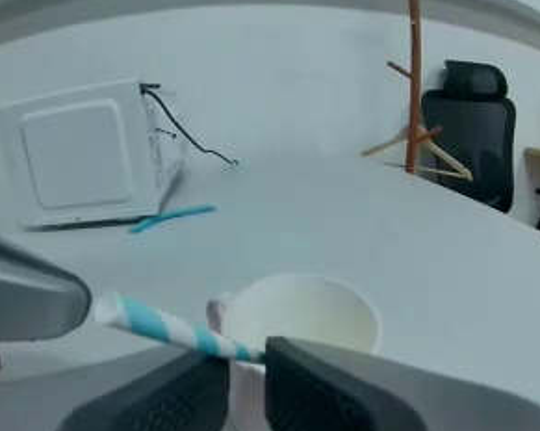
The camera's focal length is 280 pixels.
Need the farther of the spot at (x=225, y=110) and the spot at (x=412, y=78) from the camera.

the spot at (x=225, y=110)

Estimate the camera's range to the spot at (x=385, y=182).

approx. 678 mm

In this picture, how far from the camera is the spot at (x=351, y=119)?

approx. 1074 mm

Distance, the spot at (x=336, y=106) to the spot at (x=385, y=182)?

approx. 502 mm

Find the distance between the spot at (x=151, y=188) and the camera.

approx. 463 mm

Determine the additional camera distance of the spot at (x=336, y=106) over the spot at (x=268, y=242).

approx. 626 mm

